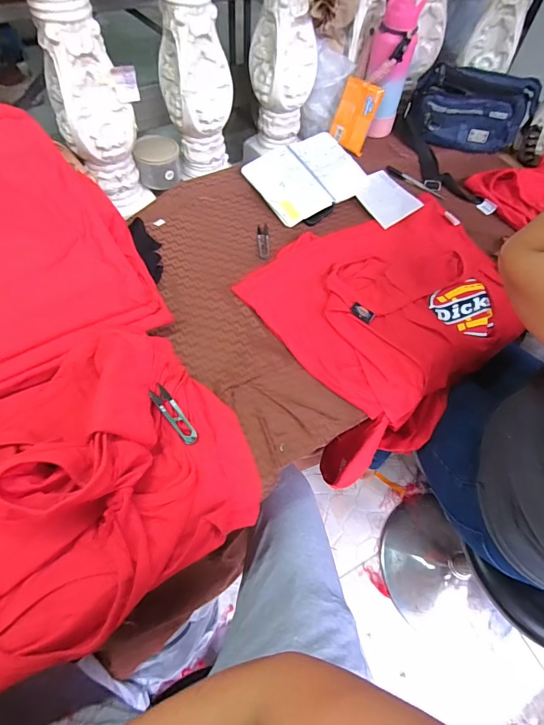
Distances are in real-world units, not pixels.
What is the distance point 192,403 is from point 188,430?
4.4 centimetres

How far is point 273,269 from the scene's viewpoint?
714 millimetres

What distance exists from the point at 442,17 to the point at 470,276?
2.098ft

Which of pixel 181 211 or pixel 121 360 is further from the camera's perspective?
pixel 181 211

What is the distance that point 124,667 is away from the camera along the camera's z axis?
0.755 metres

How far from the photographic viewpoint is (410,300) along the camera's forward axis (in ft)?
2.275

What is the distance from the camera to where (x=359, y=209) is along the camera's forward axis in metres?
0.830

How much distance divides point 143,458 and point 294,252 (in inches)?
18.65

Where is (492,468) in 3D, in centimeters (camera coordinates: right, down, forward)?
(34.3, 16.4, 59.0)

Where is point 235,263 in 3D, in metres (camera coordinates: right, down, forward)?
(-0.069, -0.191, 0.724)

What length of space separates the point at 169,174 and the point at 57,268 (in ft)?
1.059

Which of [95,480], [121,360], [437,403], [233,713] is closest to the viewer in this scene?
[233,713]

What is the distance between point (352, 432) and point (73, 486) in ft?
1.607

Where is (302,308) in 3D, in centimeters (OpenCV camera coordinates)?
(5.4, -9.6, 66.4)

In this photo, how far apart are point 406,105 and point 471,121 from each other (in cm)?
15.6

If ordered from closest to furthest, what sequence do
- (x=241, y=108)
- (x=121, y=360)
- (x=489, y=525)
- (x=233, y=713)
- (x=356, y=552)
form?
(x=233, y=713) < (x=121, y=360) < (x=489, y=525) < (x=356, y=552) < (x=241, y=108)

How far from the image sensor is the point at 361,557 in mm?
1055

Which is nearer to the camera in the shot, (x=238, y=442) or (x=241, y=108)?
(x=238, y=442)

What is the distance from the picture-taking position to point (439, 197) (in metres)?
0.849

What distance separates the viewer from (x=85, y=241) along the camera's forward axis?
0.615 metres

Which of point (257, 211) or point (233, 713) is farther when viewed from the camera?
point (257, 211)

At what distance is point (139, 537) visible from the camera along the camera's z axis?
0.438 metres

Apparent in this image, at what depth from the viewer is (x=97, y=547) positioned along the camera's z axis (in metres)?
0.437
